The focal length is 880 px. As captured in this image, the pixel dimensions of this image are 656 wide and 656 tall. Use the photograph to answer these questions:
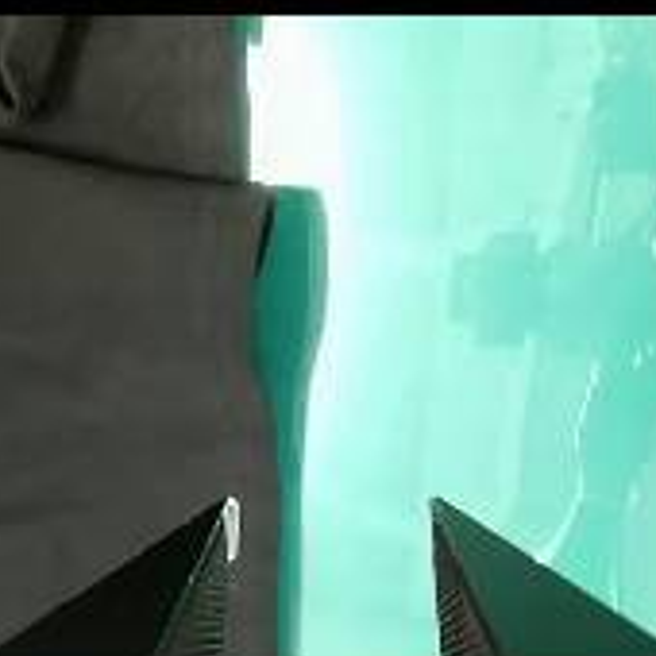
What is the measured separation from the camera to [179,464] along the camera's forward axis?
0.319 meters

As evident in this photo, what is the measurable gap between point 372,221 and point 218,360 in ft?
0.235

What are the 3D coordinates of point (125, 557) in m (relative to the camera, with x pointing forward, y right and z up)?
(0.334, -0.078, -0.089)

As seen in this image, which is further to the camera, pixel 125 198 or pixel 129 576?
pixel 125 198

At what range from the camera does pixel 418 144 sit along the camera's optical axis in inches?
10.99

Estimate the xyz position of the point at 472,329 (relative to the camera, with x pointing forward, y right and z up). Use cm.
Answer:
(28.6, 4.6, -0.1)

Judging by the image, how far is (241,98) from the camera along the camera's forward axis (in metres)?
0.289

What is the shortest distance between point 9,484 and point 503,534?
19.0 centimetres

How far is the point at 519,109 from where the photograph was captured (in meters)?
0.270

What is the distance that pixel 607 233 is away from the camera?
10.65 inches

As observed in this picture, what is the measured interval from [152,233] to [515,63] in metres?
0.128

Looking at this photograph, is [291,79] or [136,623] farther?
[291,79]

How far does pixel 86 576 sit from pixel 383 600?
0.119 metres

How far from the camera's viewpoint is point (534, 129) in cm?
27.0

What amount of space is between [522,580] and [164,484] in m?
0.214

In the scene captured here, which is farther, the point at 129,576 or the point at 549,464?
the point at 549,464

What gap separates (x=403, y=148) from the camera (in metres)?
0.280

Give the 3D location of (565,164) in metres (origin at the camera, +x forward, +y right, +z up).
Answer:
(0.270, 0.070, 0.048)

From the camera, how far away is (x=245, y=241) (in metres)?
0.293

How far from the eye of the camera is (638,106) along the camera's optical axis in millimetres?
262

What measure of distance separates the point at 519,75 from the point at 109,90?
13.2 centimetres
